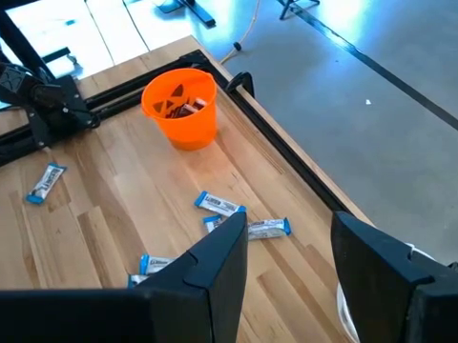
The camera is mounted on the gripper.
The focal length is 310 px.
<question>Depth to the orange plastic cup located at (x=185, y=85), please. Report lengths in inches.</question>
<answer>26.5 inches</answer>
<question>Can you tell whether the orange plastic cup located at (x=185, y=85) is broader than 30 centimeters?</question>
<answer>no</answer>
